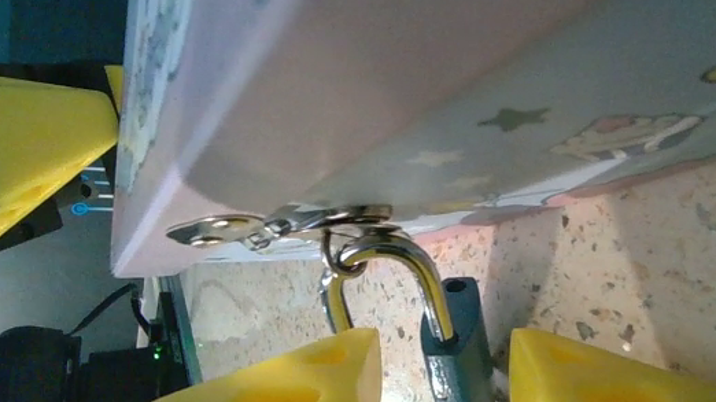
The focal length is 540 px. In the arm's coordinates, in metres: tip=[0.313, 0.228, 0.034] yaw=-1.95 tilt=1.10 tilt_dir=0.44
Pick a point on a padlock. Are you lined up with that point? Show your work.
Padlock: at (457, 362)
Going straight down, the gripper lands at: (461, 352)
Offset right in the image ≈ -0.003 m
Offset up in the image ≈ -0.002 m
Image right, in the arm's axes = (cos(yaw), sin(yaw)) = (cos(-1.95), sin(-1.95)) = (-0.370, -0.929)
Image up, in the arm's axes = (-sin(yaw), cos(yaw)) = (0.929, -0.370)
Move = offset right * image right + offset up * image up = -0.003 * (-0.370, -0.929) + (-0.002) * (0.929, -0.370) = (-0.001, 0.004) m
New position = tip + move = (0.313, 0.228) + (-0.001, 0.004) = (0.312, 0.232) m
Distance to move = sqrt((-0.001)^2 + 0.004^2) = 0.004 m
Lined up (within 0.02 m)? 0.004 < 0.02, so yes
